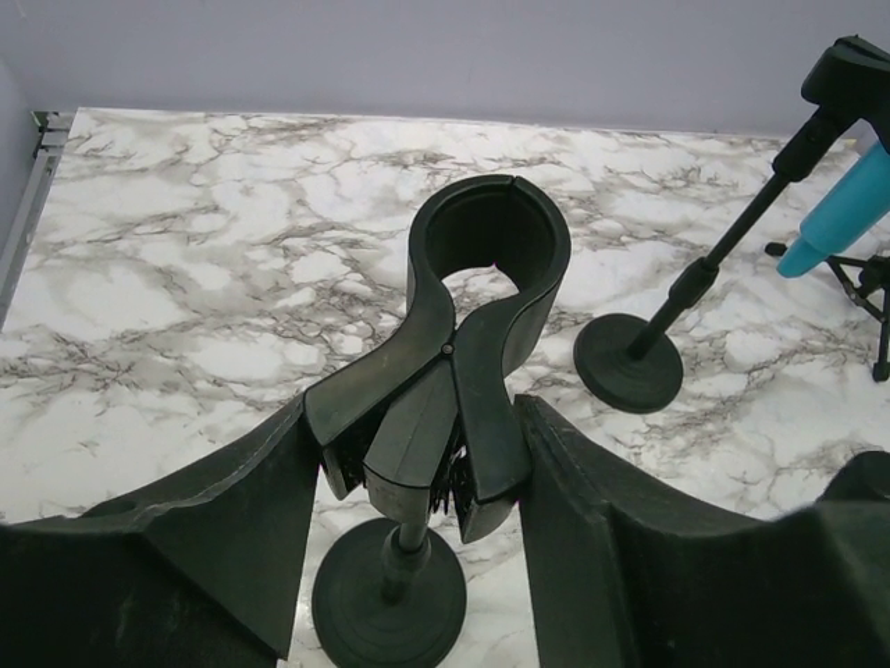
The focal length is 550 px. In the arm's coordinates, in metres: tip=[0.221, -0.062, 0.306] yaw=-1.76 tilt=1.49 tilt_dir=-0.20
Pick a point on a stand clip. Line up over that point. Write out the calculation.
Stand clip: at (494, 244)
Spot straight below the gripper: (425, 409)
Offset right in the image ≈ 0.021 m
Offset up in the image ≈ 0.061 m
Image right, in the arm's axes = (cos(yaw), sin(yaw)) = (cos(-1.76), sin(-1.76)) = (-0.188, -0.982)
Image up, in the arm's axes = (-sin(yaw), cos(yaw)) = (0.982, -0.188)
Move = offset right × image right + offset up × image up = 0.021 × (-0.188, -0.982) + 0.061 × (0.982, -0.188) = (0.056, -0.032) m
New position = tip + move = (0.221, -0.062) + (0.056, -0.032) = (0.277, -0.094) m
Length of the move = √(0.056² + (-0.032)²) = 0.064 m
Lined up to begin with (within 0.02 m)? 0.064 ≥ 0.02, so no
